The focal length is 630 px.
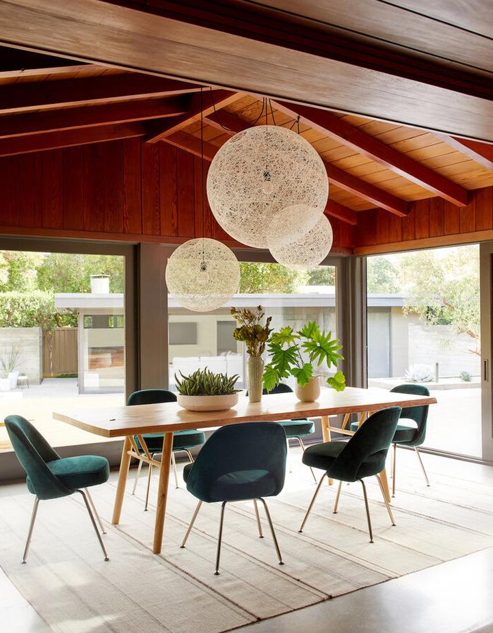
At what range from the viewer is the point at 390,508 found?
14.5 feet

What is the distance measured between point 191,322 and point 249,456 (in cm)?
311

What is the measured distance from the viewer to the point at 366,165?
612cm

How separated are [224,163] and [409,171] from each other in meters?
2.45

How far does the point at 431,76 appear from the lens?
80.8 inches

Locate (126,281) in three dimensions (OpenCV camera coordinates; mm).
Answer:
(-1143, -334, 5999)

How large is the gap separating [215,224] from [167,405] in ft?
8.26

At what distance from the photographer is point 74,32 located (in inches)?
64.3

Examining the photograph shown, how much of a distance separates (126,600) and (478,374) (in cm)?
419

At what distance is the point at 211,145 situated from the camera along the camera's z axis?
630 cm

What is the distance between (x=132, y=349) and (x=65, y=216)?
4.51 ft

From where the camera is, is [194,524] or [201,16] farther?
[194,524]

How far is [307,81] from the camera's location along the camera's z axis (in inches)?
78.6

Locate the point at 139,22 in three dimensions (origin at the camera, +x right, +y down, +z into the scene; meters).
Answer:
(-0.27, -0.74, 1.59)

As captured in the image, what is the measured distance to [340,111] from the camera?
2333 millimetres

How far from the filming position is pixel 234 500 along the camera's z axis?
3.42m

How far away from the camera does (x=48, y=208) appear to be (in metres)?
5.52

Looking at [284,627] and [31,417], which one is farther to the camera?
[31,417]

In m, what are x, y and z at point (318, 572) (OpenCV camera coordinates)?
(0.39, 1.38, 3.39)

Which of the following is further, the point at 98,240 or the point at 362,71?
the point at 98,240

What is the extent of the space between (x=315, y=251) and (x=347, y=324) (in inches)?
101

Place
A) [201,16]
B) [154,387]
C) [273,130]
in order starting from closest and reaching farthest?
[201,16]
[273,130]
[154,387]

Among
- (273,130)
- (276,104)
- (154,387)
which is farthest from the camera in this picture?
(154,387)
